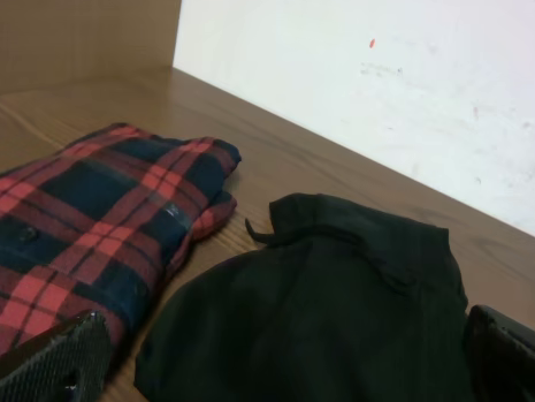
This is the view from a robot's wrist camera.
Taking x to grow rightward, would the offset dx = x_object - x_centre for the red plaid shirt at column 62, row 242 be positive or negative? negative
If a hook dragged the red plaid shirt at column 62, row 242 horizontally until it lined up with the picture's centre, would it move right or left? right
